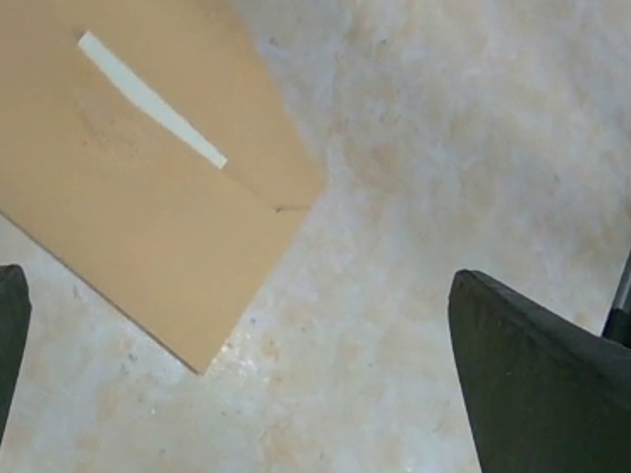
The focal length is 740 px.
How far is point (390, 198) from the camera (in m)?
0.436
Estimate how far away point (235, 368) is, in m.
0.364
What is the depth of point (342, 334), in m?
0.399
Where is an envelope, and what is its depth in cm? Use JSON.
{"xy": [53, 58], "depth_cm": 35.4}
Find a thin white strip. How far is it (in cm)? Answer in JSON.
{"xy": [138, 92], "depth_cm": 37.1}
